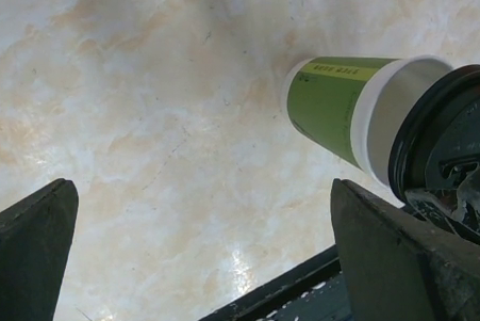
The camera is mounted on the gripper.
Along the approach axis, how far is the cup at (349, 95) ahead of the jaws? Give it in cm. 12.6
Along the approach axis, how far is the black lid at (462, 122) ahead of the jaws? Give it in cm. 8.0
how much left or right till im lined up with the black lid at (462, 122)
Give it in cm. right by 13.8
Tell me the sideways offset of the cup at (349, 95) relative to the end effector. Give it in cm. right by 9.4
